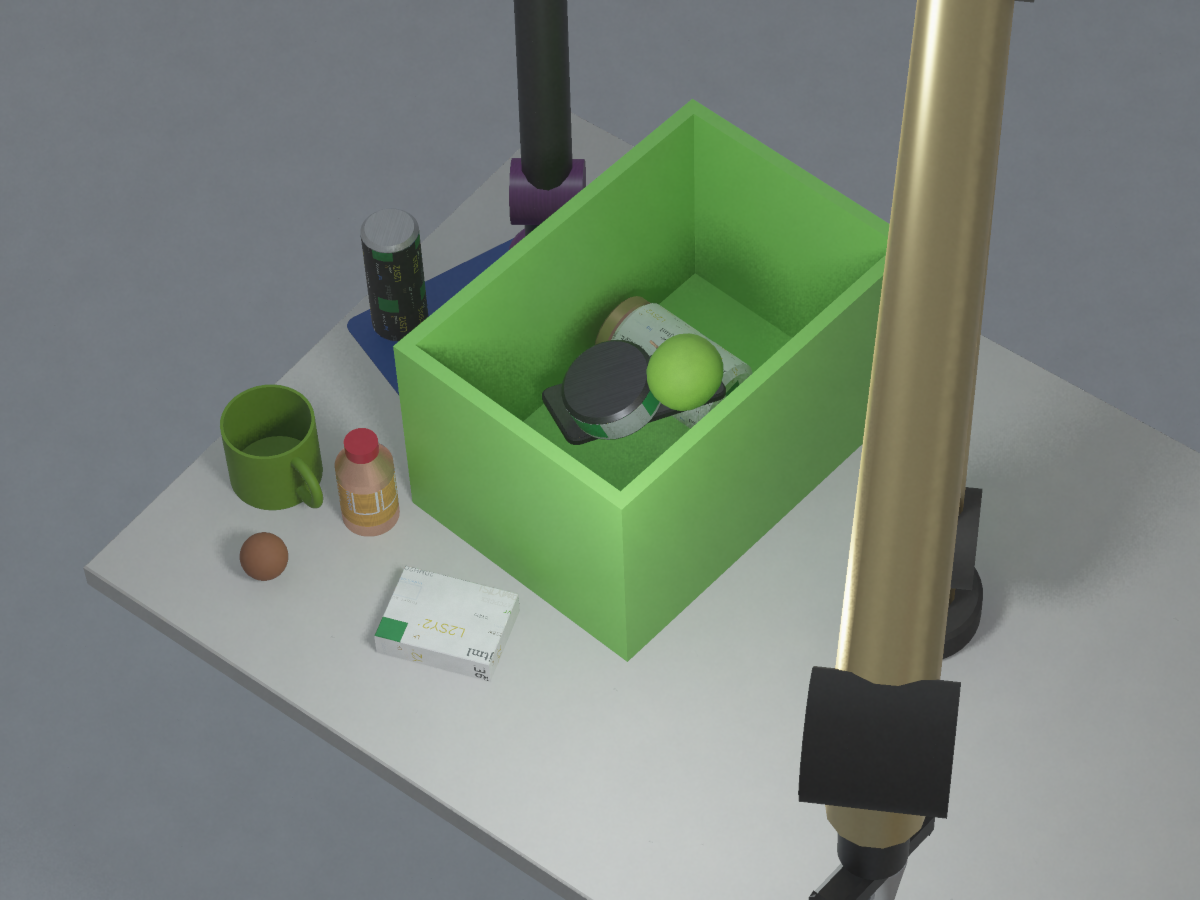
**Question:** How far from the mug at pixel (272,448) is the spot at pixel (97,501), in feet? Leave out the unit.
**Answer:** 2.8

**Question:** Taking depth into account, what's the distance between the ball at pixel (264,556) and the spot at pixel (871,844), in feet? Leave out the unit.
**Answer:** 2.9

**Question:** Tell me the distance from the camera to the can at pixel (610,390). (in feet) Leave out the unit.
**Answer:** 9.3

